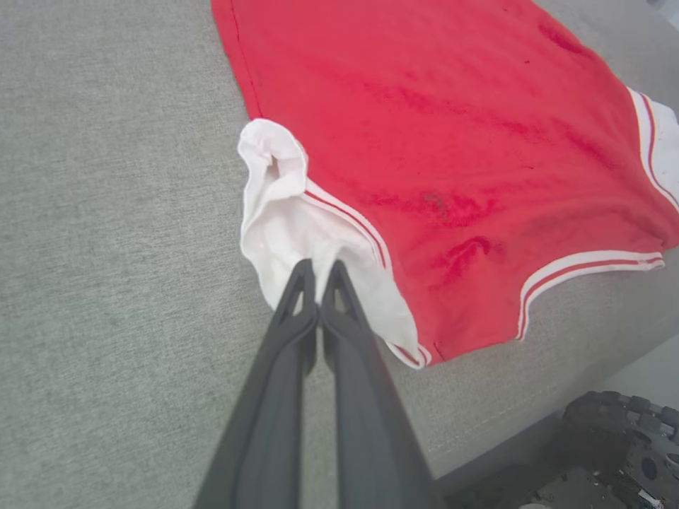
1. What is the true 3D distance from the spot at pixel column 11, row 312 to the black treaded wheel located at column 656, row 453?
62 cm
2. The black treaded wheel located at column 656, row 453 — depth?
40 cm
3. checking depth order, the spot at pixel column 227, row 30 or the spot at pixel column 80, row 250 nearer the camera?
the spot at pixel column 80, row 250
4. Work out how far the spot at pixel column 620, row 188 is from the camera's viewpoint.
26 cm
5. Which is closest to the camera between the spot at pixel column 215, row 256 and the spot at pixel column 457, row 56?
the spot at pixel column 215, row 256
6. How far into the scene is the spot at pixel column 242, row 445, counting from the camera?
6 cm
